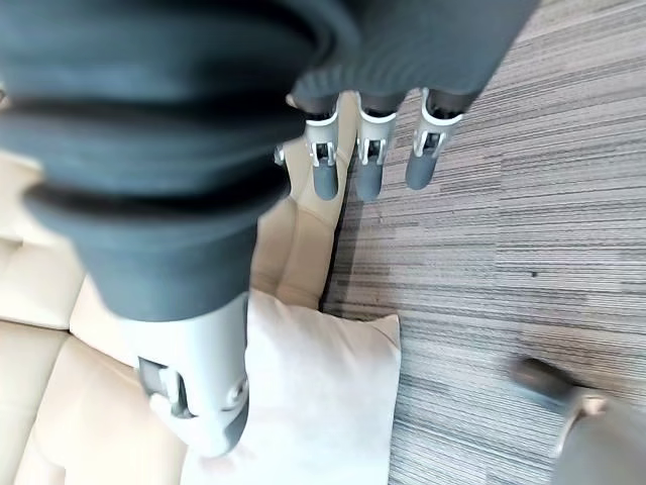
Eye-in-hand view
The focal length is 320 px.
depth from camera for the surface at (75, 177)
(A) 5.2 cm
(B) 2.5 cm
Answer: A
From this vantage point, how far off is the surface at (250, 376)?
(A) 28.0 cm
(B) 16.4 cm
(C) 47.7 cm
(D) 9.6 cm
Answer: C
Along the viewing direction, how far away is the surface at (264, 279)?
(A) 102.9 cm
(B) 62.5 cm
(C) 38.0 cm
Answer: B
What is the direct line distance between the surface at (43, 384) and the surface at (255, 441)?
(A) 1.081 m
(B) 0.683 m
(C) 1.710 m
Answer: B
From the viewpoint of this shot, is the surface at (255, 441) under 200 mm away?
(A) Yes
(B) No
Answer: B
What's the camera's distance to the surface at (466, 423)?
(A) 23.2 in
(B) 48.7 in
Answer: A
